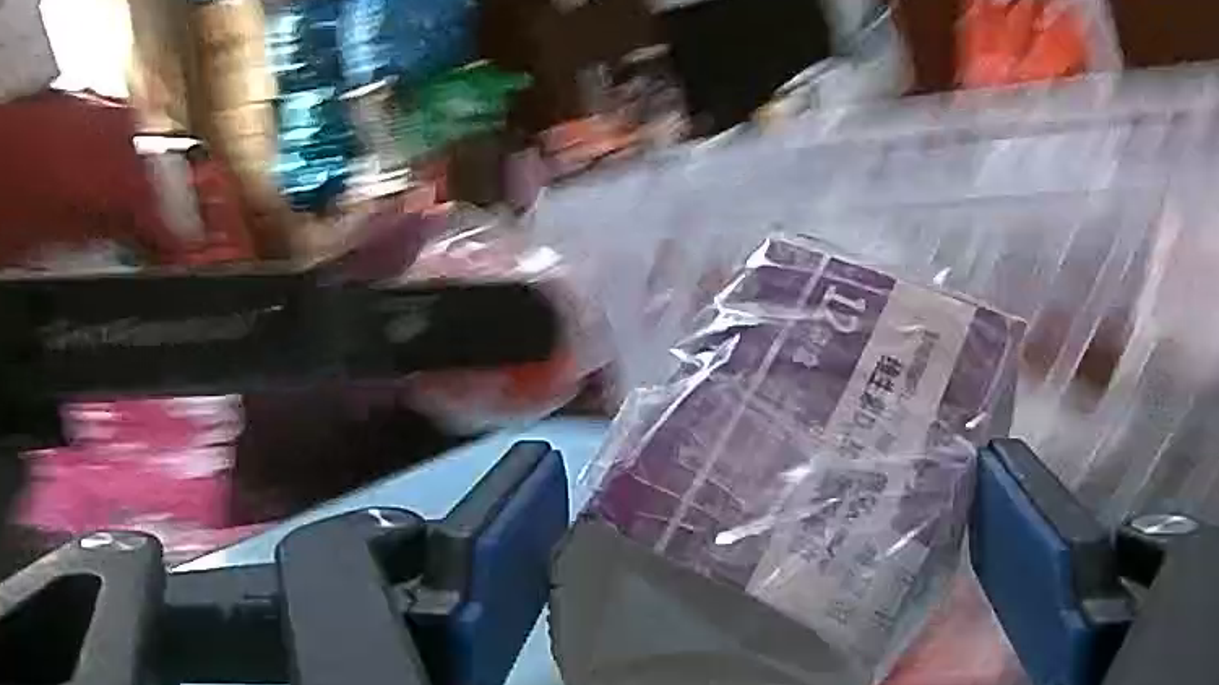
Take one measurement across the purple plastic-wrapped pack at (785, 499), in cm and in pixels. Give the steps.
True size ≈ 3.9 cm
Edges: (614, 437), (956, 561)
Apparent size = sqrt((956 - 614)^2 + (561 - 437)^2) = 364 px
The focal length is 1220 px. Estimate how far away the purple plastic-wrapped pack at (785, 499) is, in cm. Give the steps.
Distance from the camera = focal length * true size / apparent size = 1220 * 3.9 / 364 = 13.1 cm
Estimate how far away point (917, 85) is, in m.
2.705
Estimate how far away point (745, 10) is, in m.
3.241
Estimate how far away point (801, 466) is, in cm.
12.9
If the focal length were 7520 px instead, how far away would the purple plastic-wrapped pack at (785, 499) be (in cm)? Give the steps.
Distance from the camera = focal length * true size / apparent size = 7520 * 3.9 / 364 = 80.6 cm
